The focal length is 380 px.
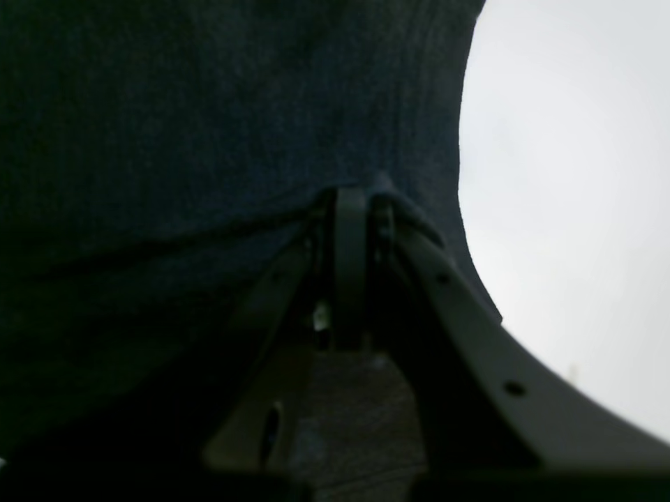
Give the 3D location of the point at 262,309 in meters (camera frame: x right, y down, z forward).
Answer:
(-0.014, 0.012, 0.076)

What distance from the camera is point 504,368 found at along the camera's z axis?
0.192 feet

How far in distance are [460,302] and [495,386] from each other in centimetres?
2.1

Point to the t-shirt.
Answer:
(155, 139)

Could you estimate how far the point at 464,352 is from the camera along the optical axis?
0.202 feet

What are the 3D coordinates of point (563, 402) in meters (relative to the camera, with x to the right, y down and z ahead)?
(0.032, 0.021, 0.052)

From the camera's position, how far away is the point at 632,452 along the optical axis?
4.5 centimetres

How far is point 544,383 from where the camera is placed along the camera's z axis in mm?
55

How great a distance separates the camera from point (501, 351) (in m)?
0.062

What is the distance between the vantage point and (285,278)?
8.6cm

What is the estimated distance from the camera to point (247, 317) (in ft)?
0.245

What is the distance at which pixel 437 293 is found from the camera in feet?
0.251
